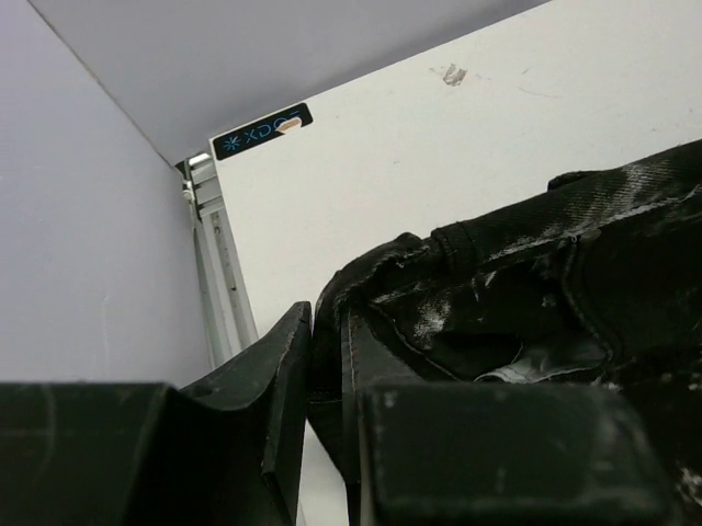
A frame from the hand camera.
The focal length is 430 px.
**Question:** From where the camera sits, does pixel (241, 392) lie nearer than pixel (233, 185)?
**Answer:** yes

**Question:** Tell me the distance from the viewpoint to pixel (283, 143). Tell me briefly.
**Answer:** Maybe 45.3 cm.

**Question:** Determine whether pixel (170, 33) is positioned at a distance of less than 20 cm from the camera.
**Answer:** no

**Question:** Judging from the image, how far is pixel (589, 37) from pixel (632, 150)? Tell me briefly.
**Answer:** Roughly 14.7 cm in a straight line.

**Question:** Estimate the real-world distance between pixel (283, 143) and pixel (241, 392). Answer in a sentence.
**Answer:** My estimate is 41.1 cm.

